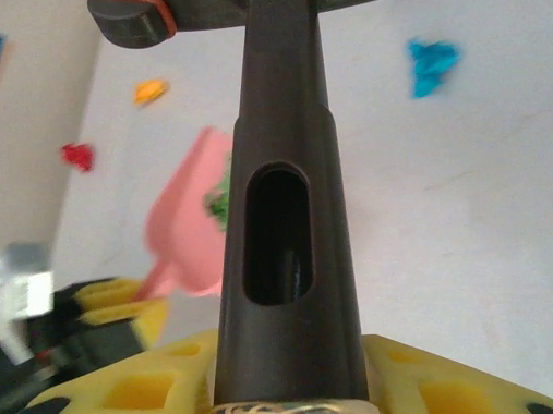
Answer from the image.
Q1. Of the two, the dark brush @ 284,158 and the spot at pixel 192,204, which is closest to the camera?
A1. It's the dark brush @ 284,158.

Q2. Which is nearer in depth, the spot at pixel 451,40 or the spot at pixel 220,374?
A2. The spot at pixel 220,374 is closer to the camera.

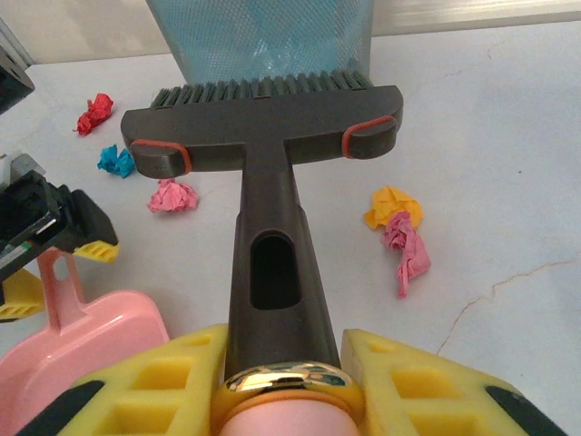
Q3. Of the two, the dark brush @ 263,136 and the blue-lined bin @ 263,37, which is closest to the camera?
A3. It's the dark brush.

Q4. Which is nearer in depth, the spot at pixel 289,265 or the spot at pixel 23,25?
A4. The spot at pixel 289,265 is closer to the camera.

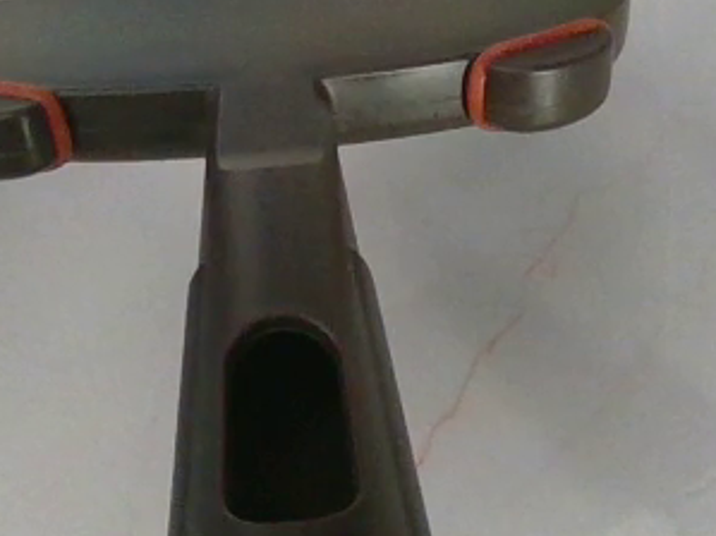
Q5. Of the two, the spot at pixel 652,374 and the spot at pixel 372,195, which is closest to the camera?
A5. It's the spot at pixel 652,374.

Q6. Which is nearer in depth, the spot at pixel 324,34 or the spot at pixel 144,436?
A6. The spot at pixel 324,34 is closer to the camera.

